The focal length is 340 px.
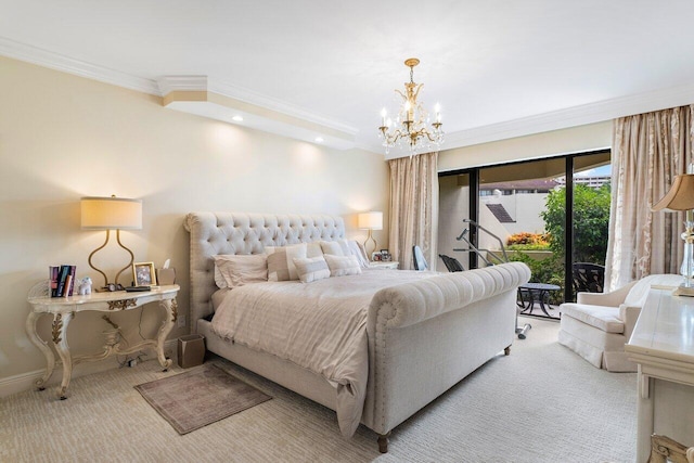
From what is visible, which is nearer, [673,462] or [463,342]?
[673,462]

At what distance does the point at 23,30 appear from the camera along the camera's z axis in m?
2.48

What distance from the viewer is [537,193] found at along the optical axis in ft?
16.2

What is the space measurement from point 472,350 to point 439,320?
2.16 feet

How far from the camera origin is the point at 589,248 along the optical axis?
14.6 feet

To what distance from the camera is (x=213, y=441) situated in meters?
2.00

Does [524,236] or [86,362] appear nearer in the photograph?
[86,362]

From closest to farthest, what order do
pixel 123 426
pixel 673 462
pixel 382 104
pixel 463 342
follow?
pixel 673 462
pixel 123 426
pixel 463 342
pixel 382 104

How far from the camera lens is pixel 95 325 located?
9.86ft

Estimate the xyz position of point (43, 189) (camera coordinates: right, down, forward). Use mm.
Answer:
(-2444, -341, 2781)

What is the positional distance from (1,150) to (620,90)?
18.2 feet

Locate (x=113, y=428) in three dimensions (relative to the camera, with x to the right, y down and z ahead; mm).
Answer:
(-1445, 1220, 2133)

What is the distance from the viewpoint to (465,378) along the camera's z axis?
112 inches

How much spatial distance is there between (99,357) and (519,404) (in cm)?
322

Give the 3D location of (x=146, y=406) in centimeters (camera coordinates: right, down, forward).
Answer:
(-140, 122, 242)

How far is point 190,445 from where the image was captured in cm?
197

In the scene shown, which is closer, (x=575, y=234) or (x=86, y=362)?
(x=86, y=362)

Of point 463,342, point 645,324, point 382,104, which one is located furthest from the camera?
point 382,104

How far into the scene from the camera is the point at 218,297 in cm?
333

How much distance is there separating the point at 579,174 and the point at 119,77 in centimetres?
533

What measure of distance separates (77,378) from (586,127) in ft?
19.0

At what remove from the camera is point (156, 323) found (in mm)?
3367

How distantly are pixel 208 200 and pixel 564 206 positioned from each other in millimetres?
4514
